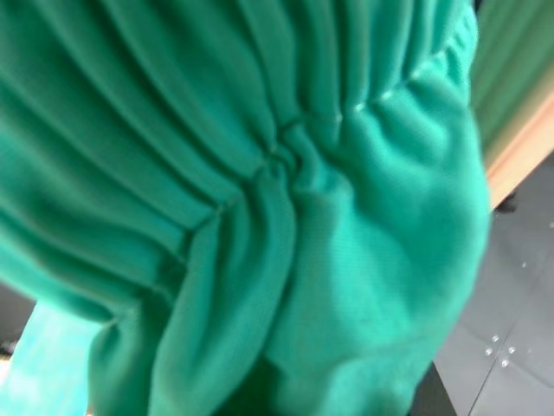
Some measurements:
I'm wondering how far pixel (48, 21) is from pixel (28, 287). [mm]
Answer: 65
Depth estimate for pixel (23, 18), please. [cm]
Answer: 7.4
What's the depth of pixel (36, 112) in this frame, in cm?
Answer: 9.0
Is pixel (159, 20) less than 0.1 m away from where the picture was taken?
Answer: Yes.
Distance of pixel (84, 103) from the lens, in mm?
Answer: 91
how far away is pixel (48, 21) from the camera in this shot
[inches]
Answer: 3.2
